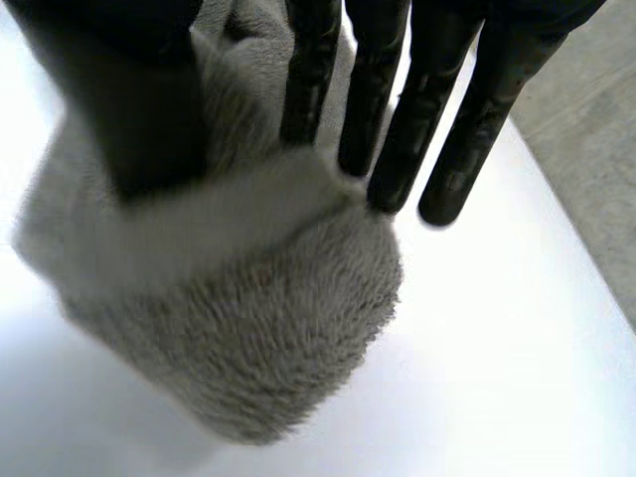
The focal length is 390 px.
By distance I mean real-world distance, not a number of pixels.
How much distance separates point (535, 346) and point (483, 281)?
0.090 meters

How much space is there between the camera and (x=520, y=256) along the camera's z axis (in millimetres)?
479

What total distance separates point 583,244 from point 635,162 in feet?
0.408

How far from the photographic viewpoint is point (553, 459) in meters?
0.381

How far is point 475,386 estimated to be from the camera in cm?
37.4

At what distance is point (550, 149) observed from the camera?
1.944ft

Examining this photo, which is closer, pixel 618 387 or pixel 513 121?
pixel 618 387

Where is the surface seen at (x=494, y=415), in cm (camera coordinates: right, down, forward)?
(17.2, 17.3, 37.2)

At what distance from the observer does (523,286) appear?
0.458 metres

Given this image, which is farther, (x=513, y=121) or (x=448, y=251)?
(x=513, y=121)

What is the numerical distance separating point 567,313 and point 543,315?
0.045m

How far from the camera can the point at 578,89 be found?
55.9 cm

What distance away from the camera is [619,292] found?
0.527 meters

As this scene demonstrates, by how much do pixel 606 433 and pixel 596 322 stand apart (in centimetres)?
13.0

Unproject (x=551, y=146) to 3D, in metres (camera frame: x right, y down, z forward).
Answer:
(0.360, -0.135, 0.591)

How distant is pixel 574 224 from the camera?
1.859ft

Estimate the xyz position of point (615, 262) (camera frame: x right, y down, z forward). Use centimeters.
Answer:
(41.3, 3.8, 53.2)

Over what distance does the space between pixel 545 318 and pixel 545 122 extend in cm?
31.8

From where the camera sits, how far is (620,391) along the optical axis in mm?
454

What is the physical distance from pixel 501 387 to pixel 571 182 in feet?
1.148

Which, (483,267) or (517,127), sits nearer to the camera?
(483,267)
